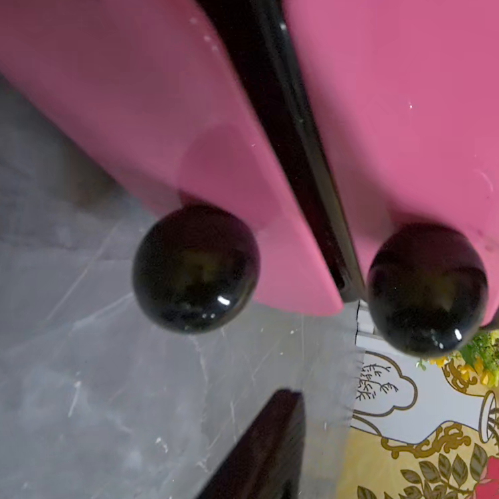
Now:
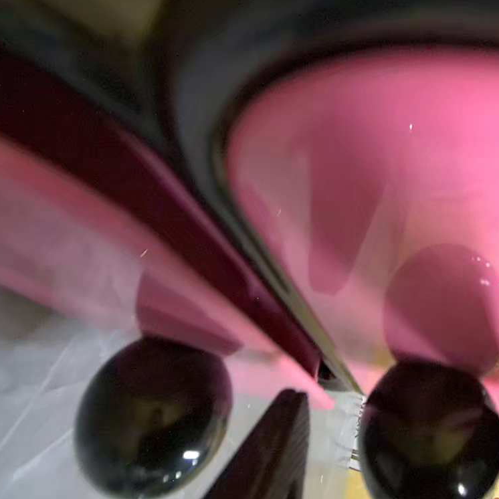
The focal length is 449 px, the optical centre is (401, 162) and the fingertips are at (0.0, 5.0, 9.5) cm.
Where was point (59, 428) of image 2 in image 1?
[111, 294]
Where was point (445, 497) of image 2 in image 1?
[436, 324]
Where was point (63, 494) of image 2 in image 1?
[113, 353]
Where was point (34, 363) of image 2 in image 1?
[92, 232]
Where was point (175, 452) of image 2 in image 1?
[213, 297]
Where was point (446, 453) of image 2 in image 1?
[441, 298]
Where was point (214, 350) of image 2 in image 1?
[247, 221]
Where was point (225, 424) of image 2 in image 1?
[252, 289]
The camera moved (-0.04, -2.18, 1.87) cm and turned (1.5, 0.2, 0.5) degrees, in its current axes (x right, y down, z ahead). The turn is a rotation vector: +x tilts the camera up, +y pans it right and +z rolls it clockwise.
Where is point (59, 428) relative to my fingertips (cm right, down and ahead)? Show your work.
Same point in image 1: (111, 294)
Lens distortion: small
Corrected for the turn = (111, 294) rotated by (-1.5, -0.2, -0.5) degrees = (108, 310)
Parallax in y = 310 - 428 = -118 px
Pixels from centre = 310 - 162 = 148 px
Depth = (focal length * move down - pixels from centre * move ahead) / parallax = (449 * (-2.18) - 148 * 1.87) / (-118) = (-978.82 - 276.76) / (-118) = -1255.58 / (-118) = 10.6 cm
Right of the camera ~ -8.1 cm
Down from the camera ~ 5.9 cm
From the fingertips = (right, down, depth) - fingertips = (-8.1, 5.9, 10.6) - (0.0, 5.0, 9.5) = (-8.1, 0.9, 1.1) cm
Would the fingertips close on that exact spot? no
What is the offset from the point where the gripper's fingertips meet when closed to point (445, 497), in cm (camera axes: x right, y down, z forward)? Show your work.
Same point in image 1: (436, 324)
Lens distortion: small
Corrected for the turn = (436, 324) rotated by (-1.5, -0.2, -0.5) degrees = (436, 337)
Parallax in y = 337 - 497 = -160 px
Pixels from centre = 337 - 162 = 175 px
Depth = (focal length * move down - pixels from centre * move ahead) / parallax = (449 * (-2.18) - 175 * 1.87) / (-160) = (-978.82 - 327.25) / (-160) = -1306.07 / (-160) = 8.2 cm
Right of the camera ~ 0.8 cm
Down from the camera ~ 5.8 cm
From the fingertips = (right, down, depth) - fingertips = (0.8, 5.8, 8.2) - (0.0, 5.0, 9.5) = (0.8, 0.8, -1.3) cm
Would the fingertips close on that exact spot? yes
